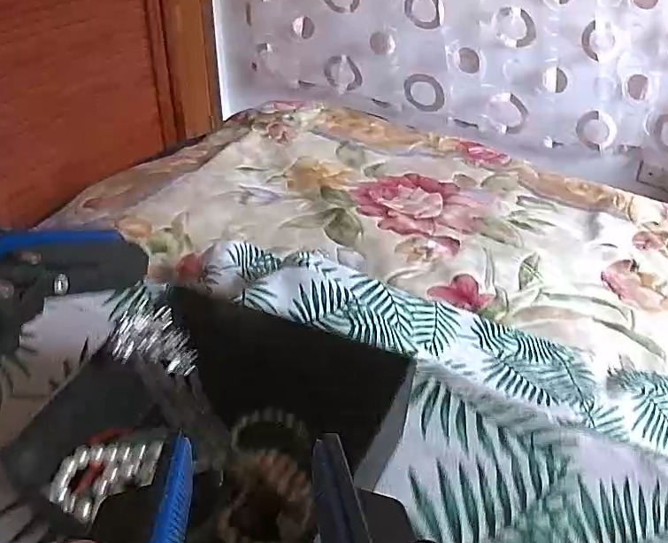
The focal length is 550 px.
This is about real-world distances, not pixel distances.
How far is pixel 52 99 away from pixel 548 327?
1015 mm

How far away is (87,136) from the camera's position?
1.09m

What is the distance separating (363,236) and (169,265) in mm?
337

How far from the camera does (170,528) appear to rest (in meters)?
0.08

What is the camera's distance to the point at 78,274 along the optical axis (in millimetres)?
167

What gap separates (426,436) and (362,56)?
1.96 meters

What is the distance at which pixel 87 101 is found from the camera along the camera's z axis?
3.504 ft

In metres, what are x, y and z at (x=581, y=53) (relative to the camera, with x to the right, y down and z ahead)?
(0.871, -0.751, 1.638)

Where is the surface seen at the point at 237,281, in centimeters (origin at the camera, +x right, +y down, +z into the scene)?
(-12.9, 1.3, 72.4)

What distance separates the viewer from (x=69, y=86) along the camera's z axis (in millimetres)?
1010

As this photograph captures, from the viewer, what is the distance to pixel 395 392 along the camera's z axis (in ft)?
0.69

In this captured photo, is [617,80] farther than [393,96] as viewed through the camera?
No

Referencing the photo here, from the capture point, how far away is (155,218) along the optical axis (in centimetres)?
92.1

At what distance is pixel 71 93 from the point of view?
1019mm

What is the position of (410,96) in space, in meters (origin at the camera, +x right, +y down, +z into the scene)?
(0.306, -0.664, 2.004)

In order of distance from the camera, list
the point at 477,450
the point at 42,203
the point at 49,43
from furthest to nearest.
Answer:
the point at 42,203 → the point at 49,43 → the point at 477,450

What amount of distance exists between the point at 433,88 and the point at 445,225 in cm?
112.3

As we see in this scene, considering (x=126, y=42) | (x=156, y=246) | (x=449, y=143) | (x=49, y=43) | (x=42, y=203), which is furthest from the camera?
(x=449, y=143)

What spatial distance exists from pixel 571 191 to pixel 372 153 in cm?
47.5

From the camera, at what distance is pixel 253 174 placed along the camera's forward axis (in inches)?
44.12

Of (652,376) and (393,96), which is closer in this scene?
(652,376)

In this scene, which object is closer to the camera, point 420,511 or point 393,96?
point 420,511

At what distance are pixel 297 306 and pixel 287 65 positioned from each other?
176.7 cm
